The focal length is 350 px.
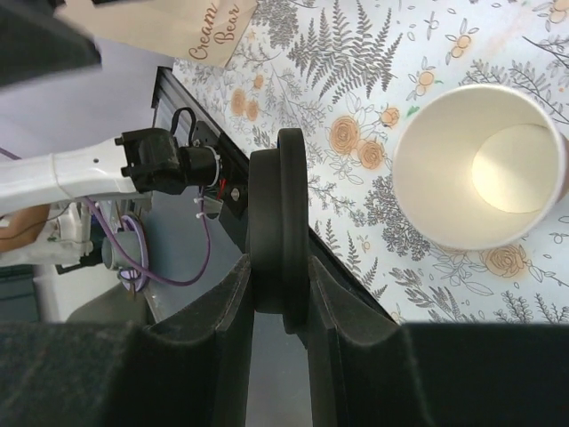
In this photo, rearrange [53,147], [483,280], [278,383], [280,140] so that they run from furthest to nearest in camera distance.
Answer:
[53,147] > [278,383] > [483,280] > [280,140]

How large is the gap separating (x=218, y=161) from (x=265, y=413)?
395mm

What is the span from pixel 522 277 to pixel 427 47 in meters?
0.196

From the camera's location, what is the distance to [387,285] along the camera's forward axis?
0.340 m

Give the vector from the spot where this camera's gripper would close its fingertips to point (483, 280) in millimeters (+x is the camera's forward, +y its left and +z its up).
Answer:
(120, -156, -30)

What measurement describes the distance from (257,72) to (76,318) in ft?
8.260

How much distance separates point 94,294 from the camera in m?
2.609

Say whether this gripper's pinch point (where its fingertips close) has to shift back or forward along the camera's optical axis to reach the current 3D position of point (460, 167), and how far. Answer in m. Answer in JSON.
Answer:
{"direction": "forward", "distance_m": 0.121}

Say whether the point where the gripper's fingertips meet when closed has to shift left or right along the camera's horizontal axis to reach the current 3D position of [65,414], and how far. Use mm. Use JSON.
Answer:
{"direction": "left", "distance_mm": 17}

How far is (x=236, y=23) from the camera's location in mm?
470

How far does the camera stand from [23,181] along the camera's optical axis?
1.372 feet

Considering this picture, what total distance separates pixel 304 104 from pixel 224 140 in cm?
19.4

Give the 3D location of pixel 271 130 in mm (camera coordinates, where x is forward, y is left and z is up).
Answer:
(458, 17, 114)

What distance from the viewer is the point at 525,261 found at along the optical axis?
246 mm

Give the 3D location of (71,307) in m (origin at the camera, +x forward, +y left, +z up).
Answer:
(2.475, 1.526, -0.643)

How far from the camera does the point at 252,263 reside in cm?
12.2

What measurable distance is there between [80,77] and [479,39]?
2.229ft

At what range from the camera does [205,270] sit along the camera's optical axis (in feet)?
2.121

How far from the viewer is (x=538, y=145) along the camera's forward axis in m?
0.234

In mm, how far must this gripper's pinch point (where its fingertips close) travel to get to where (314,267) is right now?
27

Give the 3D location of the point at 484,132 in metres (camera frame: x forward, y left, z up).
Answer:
(0.249, -0.144, 0.061)

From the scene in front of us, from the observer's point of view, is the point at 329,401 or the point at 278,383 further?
the point at 278,383

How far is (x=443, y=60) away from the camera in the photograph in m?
0.279

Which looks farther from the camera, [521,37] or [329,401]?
[521,37]

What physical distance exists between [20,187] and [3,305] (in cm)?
247.2

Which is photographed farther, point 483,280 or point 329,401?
point 483,280

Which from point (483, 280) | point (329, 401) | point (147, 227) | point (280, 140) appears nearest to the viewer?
point (329, 401)
